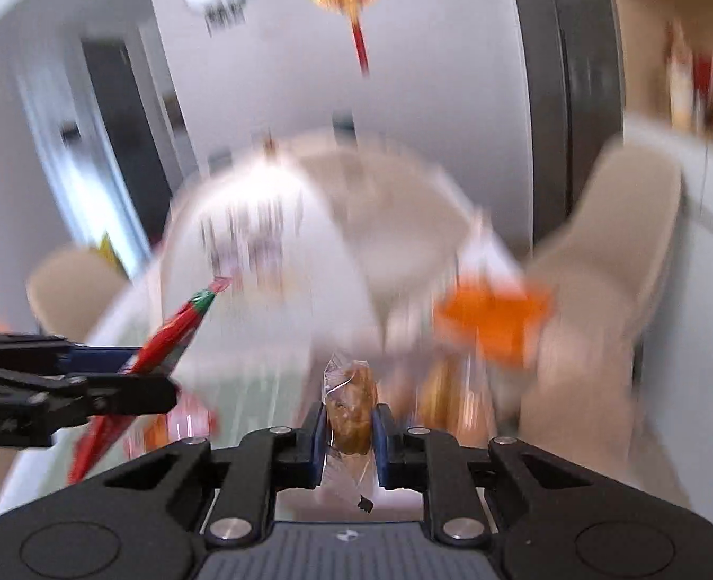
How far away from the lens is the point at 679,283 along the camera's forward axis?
2.945 feet

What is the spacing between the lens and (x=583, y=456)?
0.263 meters

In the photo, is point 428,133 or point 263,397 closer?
point 263,397

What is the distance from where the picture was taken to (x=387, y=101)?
187.0cm

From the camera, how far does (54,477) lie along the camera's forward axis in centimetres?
41.8

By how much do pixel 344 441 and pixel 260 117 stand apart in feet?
6.776

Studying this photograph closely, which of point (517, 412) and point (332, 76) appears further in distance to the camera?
point (332, 76)

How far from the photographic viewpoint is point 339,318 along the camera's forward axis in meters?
0.564

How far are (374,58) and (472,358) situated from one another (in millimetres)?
1815

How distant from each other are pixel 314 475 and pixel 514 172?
231.1cm

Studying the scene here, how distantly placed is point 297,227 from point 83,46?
3.510 m

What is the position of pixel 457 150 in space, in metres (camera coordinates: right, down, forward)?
(0.553, -0.767, 2.019)

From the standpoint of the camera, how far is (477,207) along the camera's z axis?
2.211 metres

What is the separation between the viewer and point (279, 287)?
0.578 metres

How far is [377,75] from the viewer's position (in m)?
1.789

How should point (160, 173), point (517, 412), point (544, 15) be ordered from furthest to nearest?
point (160, 173) > point (544, 15) > point (517, 412)

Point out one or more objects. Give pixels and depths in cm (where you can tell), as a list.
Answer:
- brown snack (350,406)
- red packet (174,332): 18.1 cm
- white bag (264,247): 58.3 cm
- orange packet (493,316): 46.7 cm

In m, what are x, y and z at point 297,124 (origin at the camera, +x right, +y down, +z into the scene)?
(-0.302, -0.864, 1.922)
